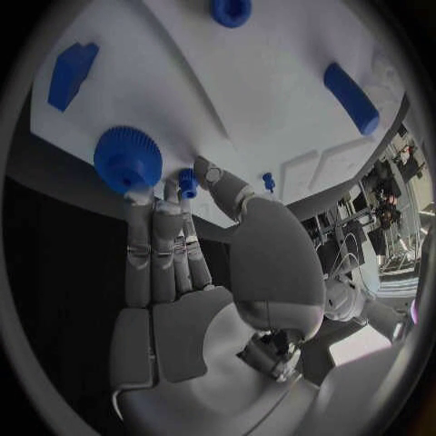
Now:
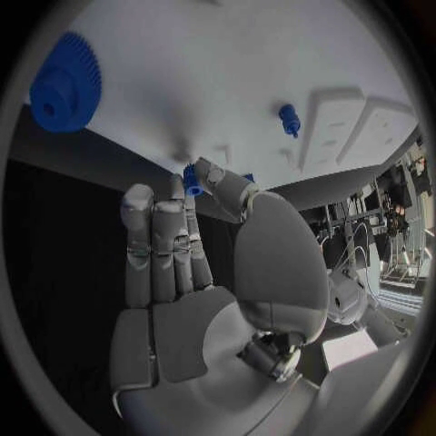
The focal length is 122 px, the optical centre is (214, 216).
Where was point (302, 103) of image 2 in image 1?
[276, 169]
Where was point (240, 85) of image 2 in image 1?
[240, 169]
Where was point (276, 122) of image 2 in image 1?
[261, 181]
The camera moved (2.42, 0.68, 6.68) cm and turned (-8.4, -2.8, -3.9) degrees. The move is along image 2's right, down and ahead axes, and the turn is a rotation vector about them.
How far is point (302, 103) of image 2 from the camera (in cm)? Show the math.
Match in image 1: (276, 169)
Lens distortion: too large to triangulate
Estimated depth: about 6.5 cm
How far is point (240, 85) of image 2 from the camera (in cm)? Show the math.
Match in image 1: (240, 169)
Lens distortion: too large to triangulate
Estimated depth: about 6.1 cm
